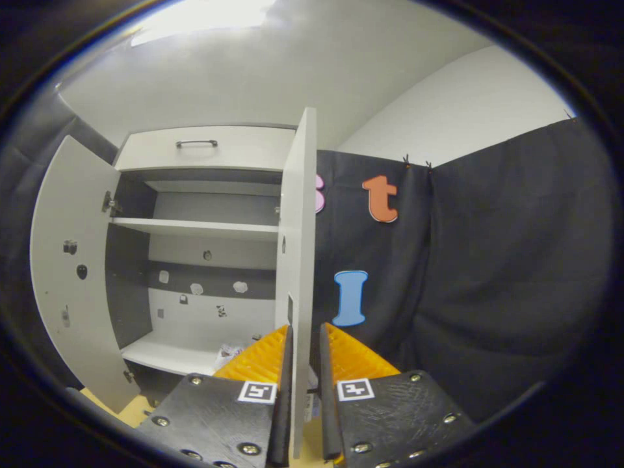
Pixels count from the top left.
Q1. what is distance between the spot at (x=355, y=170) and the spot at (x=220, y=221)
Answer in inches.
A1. 27.8in

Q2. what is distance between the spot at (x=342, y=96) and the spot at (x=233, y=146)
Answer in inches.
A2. 71.5in

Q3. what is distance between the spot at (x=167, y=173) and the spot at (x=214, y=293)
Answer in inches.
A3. 18.8in

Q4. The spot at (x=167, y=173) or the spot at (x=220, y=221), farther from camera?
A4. The spot at (x=220, y=221), it's more distant.

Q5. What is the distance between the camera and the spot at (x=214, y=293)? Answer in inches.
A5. It's roughly 25.8in from the lens.

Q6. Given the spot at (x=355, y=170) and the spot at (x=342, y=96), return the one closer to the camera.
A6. The spot at (x=355, y=170) is closer.

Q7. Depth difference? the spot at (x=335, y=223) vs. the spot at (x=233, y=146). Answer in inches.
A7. The gap is 17.7in.

